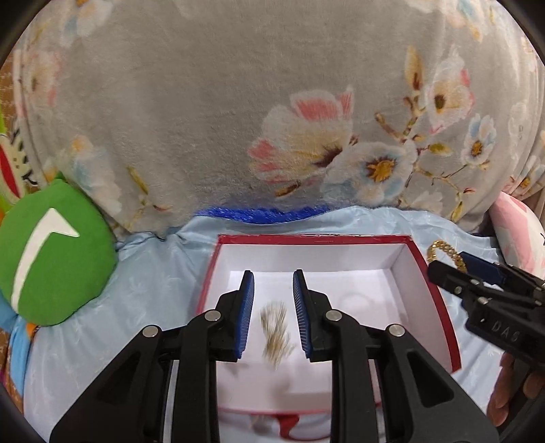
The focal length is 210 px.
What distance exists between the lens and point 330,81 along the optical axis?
0.248 m

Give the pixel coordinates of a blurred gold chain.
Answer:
(276, 336)

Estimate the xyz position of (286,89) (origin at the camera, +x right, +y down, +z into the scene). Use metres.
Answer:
(0.020, -0.187, 0.257)

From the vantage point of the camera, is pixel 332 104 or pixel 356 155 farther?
pixel 356 155

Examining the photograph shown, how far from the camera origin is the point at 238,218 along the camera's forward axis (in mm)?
399

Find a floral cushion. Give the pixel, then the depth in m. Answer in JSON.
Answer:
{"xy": [204, 119], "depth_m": 0.281}

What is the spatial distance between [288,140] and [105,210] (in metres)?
0.412

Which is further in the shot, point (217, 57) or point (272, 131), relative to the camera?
point (272, 131)

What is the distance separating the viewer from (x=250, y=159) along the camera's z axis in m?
0.346

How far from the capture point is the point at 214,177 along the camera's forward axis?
365mm

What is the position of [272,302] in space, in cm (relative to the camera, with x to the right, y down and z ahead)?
(0.0, 13.2, 32.6)

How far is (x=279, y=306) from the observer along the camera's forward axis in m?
0.320

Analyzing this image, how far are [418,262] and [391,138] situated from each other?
0.739 feet

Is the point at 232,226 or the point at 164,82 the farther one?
the point at 232,226

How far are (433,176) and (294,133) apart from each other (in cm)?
35.9

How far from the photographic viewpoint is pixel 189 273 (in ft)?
1.146

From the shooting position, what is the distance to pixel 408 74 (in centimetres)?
22.6

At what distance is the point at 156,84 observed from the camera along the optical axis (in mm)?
222

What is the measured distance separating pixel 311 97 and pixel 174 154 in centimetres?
23.8
